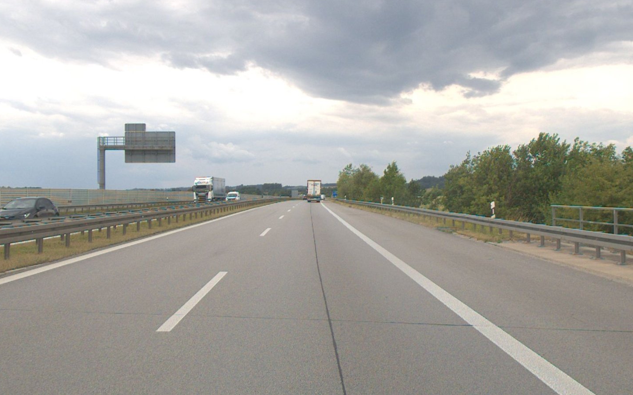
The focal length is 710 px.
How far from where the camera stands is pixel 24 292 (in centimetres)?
1064

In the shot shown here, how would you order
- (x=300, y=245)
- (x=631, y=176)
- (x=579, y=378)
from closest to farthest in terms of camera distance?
1. (x=579, y=378)
2. (x=300, y=245)
3. (x=631, y=176)

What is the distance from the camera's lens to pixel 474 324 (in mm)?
8464

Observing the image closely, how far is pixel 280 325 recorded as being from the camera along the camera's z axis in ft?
26.8

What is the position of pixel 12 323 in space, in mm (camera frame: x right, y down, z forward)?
(-3471, 1369, 8158)

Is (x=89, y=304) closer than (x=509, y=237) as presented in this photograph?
Yes

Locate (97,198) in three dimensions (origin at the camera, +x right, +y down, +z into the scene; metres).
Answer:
(-23.56, 0.09, 76.75)

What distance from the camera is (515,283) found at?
1258 cm

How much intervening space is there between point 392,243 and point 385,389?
668 inches

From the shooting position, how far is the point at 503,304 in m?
10.1

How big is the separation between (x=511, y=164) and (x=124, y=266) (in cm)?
3536

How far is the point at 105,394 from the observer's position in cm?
528

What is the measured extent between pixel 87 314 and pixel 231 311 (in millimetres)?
1759

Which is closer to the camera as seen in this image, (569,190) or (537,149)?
(569,190)

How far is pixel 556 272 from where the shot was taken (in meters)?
14.4

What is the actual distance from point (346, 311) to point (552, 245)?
506 inches

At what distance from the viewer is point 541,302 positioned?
34.0 feet

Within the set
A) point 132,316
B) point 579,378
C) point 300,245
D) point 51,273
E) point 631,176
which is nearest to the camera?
point 579,378

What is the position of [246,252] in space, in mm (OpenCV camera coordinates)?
(-1803, 1335, 18233)

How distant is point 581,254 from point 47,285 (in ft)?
41.4

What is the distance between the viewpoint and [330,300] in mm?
10146

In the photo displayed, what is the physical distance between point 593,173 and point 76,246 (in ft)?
60.8

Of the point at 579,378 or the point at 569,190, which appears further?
the point at 569,190
